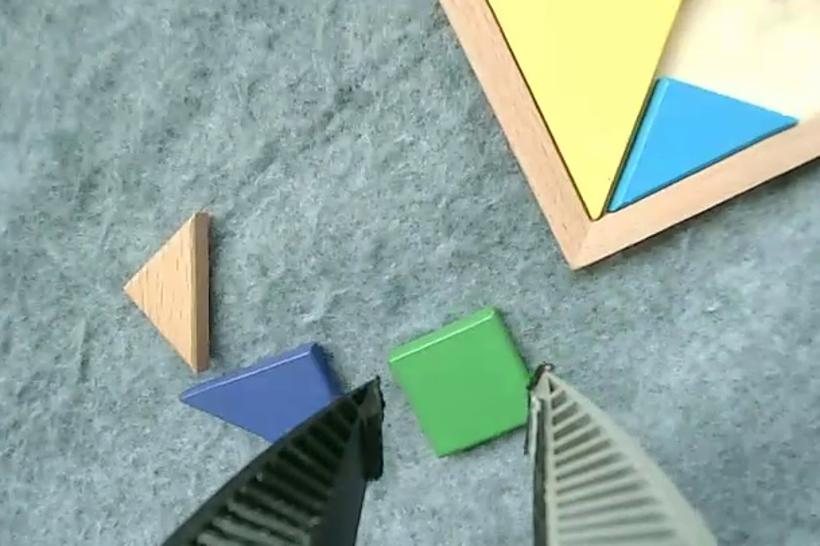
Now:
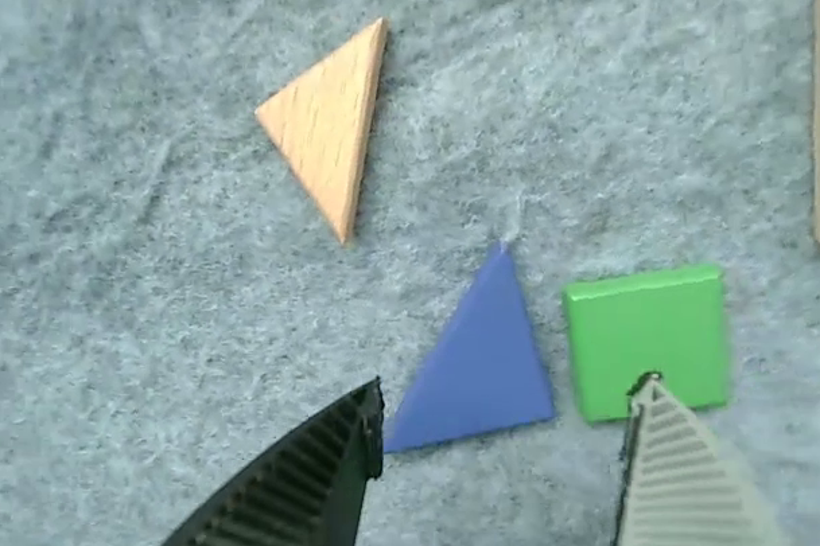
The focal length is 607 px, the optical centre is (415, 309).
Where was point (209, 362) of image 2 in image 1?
[156, 473]
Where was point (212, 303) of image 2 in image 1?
[145, 427]
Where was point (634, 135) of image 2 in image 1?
[393, 226]
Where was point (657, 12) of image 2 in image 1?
[377, 134]
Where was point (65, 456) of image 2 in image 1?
out of view
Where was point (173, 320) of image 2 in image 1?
[122, 447]
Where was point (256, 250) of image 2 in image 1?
[163, 381]
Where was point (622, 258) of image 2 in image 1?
[428, 319]
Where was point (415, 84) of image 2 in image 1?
[233, 234]
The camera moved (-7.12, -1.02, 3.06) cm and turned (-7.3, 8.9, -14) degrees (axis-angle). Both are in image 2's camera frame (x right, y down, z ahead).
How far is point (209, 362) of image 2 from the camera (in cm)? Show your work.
In image 1: (156, 473)
Lens distortion: small
With the camera's turn undone = (156, 473) rotated by (7.3, -8.9, 14) degrees = (17, 320)
Parallax in x = 17 − 209 = -192 px
Pixels from centre = 17 − 415 = -398 px
Depth = (focal length × move right − pixels from centre × move ahead) ÷ parallax = (607 × (-7.12) − (-398) × 3.06) ÷ (-192) = (-4321.84 − (-1217.88)) ÷ (-192) = -3103.96 ÷ (-192) = 16.2 cm
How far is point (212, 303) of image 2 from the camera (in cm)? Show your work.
In image 1: (145, 427)
Lens distortion: small
With the camera's turn undone = (145, 427) rotated by (7.3, -8.9, 14) degrees = (14, 270)
Parallax in x = 14 − 212 = -198 px
Pixels from centre = 14 − 415 = -401 px
Depth = (focal length × move right − pixels from centre × move ahead) ÷ parallax = (607 × (-7.12) − (-401) × 3.06) ÷ (-198) = (-4321.84 − (-1227.06)) ÷ (-198) = -3094.78 ÷ (-198) = 15.6 cm
